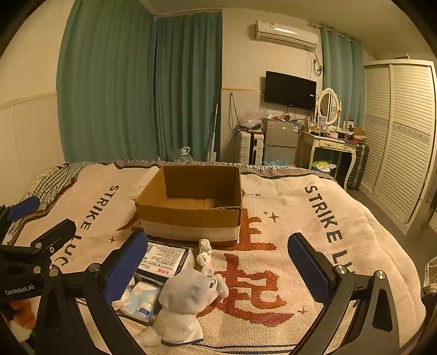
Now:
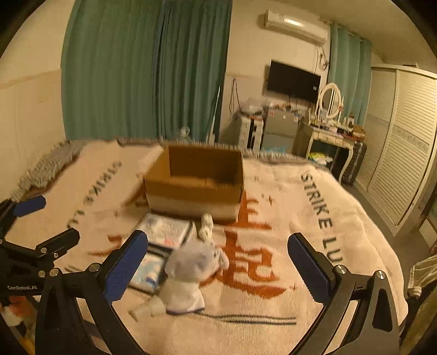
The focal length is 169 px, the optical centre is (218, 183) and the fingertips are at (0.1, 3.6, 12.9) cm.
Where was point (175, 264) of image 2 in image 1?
[168, 296]
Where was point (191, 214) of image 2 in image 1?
[188, 238]
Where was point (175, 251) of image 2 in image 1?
[169, 280]
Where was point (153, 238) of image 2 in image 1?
[146, 266]
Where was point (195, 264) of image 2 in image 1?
[188, 295]
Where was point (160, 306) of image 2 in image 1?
[154, 338]
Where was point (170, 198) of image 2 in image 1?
[165, 223]
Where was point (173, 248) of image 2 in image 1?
[168, 276]
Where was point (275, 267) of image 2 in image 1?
[281, 291]
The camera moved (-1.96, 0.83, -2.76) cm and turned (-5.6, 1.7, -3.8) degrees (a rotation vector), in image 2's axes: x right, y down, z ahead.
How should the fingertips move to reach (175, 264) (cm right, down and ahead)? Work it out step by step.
In image 1: (168, 296)
Lens distortion: too large to triangulate
Estimated depth ≈ 22.6 cm
Right of the camera ≈ -6.5 cm
Down from the camera ≈ 12.1 cm
Offset = (right, down, depth) - fingertips = (-6.5, 12.1, 22.6) - (0.1, 3.6, 12.9) = (-6.6, 8.5, 9.7) cm
Is that point where the fingertips would close? no
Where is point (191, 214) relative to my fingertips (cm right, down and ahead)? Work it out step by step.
In image 1: (188, 238)
Lens distortion: too large to triangulate
Estimated depth ≈ 37.3 cm
Right of the camera ≈ -6.0 cm
Down from the camera ≈ 7.1 cm
Offset = (right, down, depth) - fingertips = (-6.0, 7.1, 37.3) - (0.1, 3.6, 12.9) = (-6.1, 3.5, 24.4) cm
Is that point where the fingertips would close? no
